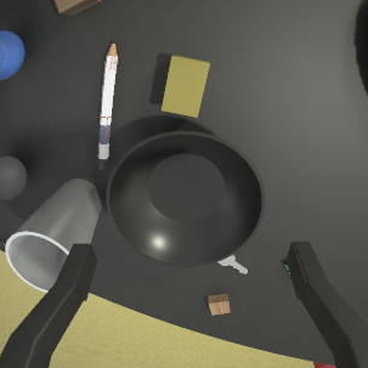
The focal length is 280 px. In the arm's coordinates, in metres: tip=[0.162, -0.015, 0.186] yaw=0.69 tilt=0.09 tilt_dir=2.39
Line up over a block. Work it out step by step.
Block: at (185, 85)
Going straight down, the gripper lands at: (193, 158)
Offset right in the picture ≈ -0.005 m
Offset up in the picture ≈ 0.066 m
Picture right, in the arm's axes = (cos(yaw), sin(yaw)) = (cos(0.69), sin(0.69)) = (0.771, 0.637)
Picture up, in the arm's axes = (-sin(yaw), cos(yaw)) = (-0.637, 0.771)
Move = offset right × picture right + offset up × picture up = -0.005 × (0.771, 0.637) + 0.066 × (-0.637, 0.771) = (-0.046, 0.048) m
New position = tip + move = (0.162, -0.015) + (-0.046, 0.048) = (0.116, 0.033) m
Distance to move = √((-0.046)² + 0.048²) = 0.066 m
Lined up already (within 0.02 m)? 0.066 ≥ 0.02, so no
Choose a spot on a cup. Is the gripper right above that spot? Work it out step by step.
Cup: at (57, 226)
Going straight down, the gripper lands at: (193, 158)
Offset right in the picture ≈ -0.097 m
Offset up in the picture ≈ -0.016 m
Picture right, in the arm's axes = (cos(yaw), sin(yaw)) = (cos(0.69), sin(0.69)) = (0.771, 0.637)
Picture up, in the arm's axes = (-sin(yaw), cos(yaw)) = (-0.637, 0.771)
Move = offset right × picture right + offset up × picture up = -0.097 × (0.771, 0.637) + (-0.016) × (-0.637, 0.771) = (-0.065, -0.074) m
New position = tip + move = (0.162, -0.015) + (-0.065, -0.074) = (0.097, -0.089) m
Distance to move = √((-0.065)² + (-0.074)²) = 0.098 m
Lined up (within 0.02 m)? 0.098 ≥ 0.02, so no
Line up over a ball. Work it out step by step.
Ball: at (6, 177)
Going straight down, the gripper lands at: (193, 158)
Offset right in the picture ≈ -0.169 m
Offset up in the picture ≈ 0.004 m
Picture right, in the arm's axes = (cos(yaw), sin(yaw)) = (cos(0.69), sin(0.69)) = (0.771, 0.637)
Picture up, in the arm's axes = (-sin(yaw), cos(yaw)) = (-0.637, 0.771)
Move = offset right × picture right + offset up × picture up = -0.169 × (0.771, 0.637) + 0.004 × (-0.637, 0.771) = (-0.133, -0.105) m
New position = tip + move = (0.162, -0.015) + (-0.133, -0.105) = (0.029, -0.120) m
Distance to move = √((-0.133)² + (-0.105)²) = 0.169 m
Lined up already (within 0.02 m)? 0.169 ≥ 0.02, so no
